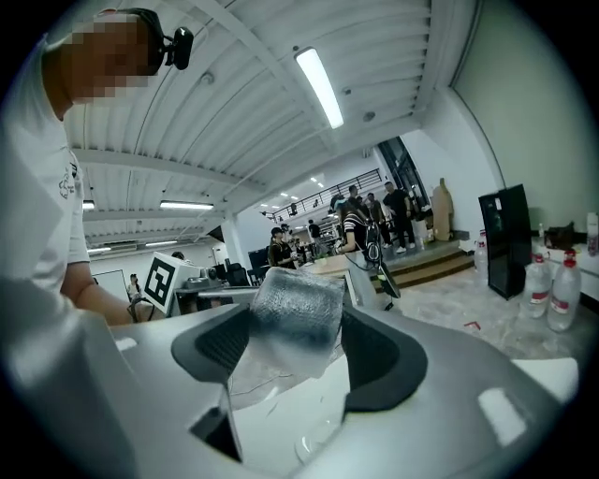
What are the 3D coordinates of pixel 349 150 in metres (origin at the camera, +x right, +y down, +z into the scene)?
(1.123, -1.807, 2.594)

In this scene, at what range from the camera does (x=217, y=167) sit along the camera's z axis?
90.64 inches

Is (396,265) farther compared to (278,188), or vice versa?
(278,188)

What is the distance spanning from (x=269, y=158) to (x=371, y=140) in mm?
2136

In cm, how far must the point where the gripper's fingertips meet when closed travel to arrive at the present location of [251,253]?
520.8

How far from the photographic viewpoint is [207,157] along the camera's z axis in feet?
6.359

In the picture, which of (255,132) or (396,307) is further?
(255,132)

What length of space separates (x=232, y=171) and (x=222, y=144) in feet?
2.643

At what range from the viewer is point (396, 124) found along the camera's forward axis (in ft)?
6.815

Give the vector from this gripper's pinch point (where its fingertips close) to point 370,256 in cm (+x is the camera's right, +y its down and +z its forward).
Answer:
(77.6, 16.2, 125.4)

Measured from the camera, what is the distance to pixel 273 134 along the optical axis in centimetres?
197.0

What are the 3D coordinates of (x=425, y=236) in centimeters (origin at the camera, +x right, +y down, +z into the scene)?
(332.6, 0.3, 288.6)

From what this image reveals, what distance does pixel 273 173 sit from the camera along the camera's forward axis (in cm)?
327.0

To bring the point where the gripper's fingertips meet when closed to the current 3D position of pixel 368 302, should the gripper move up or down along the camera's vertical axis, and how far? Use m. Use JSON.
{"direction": "down", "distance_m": 0.714}

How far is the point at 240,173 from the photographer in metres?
2.767

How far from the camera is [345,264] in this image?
1720mm

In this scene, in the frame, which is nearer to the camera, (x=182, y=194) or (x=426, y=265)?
(x=426, y=265)

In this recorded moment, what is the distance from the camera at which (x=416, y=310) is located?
1.282 meters

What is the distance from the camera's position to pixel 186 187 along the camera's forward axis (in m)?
2.433

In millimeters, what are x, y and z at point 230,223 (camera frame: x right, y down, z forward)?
(-2137, -426, 4369)

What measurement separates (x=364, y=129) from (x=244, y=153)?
7.902 feet

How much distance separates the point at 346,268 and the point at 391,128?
299.2 centimetres

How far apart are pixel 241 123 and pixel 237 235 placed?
3366mm

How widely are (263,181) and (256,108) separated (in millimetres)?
2132

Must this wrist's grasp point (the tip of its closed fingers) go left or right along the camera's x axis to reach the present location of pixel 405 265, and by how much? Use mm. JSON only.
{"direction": "right", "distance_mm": 2053}

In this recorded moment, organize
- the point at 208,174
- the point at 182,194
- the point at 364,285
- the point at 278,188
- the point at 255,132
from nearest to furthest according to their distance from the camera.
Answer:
the point at 364,285 < the point at 255,132 < the point at 208,174 < the point at 182,194 < the point at 278,188

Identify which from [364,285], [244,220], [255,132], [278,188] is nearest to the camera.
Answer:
[364,285]
